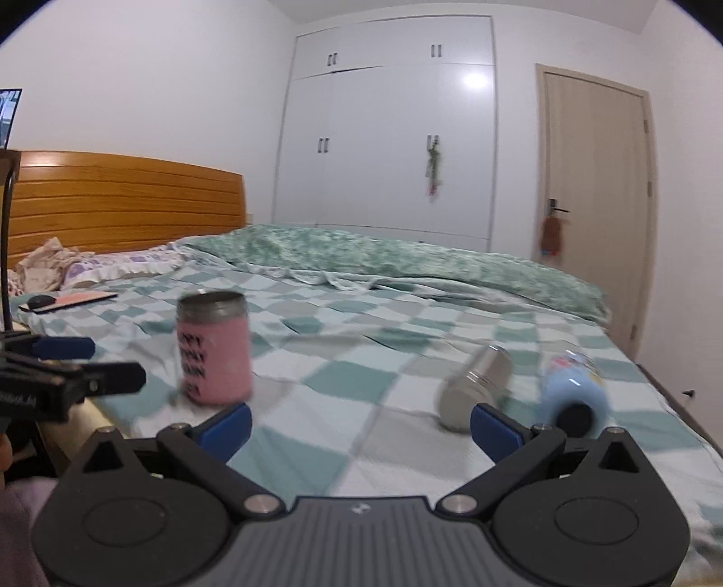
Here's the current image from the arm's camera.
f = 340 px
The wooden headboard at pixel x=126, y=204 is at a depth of 4.3ft.
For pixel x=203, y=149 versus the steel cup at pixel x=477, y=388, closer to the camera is the steel cup at pixel x=477, y=388.
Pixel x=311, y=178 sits 8.0ft from the camera.
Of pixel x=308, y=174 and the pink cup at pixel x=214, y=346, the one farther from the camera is pixel x=308, y=174.
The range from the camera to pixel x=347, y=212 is 7.8ft.
